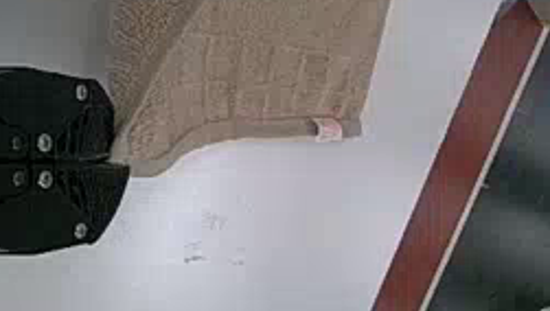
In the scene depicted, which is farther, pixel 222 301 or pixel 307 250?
pixel 307 250

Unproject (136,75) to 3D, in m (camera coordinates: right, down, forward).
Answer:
(-0.083, -0.048, 0.288)

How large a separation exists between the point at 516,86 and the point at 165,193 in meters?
2.929

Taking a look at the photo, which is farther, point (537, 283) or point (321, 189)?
point (537, 283)

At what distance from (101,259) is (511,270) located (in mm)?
4595

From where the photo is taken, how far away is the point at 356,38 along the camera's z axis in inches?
15.41

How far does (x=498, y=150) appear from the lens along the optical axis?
117.17 inches

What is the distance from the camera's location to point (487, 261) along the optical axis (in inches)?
141.74

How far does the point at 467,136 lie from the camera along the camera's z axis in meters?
2.571

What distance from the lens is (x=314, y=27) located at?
357mm

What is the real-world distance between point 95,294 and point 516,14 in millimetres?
2688

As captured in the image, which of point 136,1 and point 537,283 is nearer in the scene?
point 136,1

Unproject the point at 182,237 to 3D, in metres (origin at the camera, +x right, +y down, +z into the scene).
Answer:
(-0.069, 0.062, 0.359)

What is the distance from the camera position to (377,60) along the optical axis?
445mm

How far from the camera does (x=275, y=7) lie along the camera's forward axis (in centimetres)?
32.9

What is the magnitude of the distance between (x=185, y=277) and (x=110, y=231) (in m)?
0.082

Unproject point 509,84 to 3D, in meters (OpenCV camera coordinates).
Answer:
(1.364, -0.414, 2.723)

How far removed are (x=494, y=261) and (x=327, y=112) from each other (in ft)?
12.560

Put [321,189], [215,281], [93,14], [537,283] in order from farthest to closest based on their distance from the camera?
[537,283] → [321,189] → [215,281] → [93,14]

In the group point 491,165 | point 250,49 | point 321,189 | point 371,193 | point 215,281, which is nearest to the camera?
point 250,49

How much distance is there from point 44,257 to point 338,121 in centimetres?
24.9

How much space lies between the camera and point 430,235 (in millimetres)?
2681

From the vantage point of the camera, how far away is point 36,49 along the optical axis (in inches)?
10.07
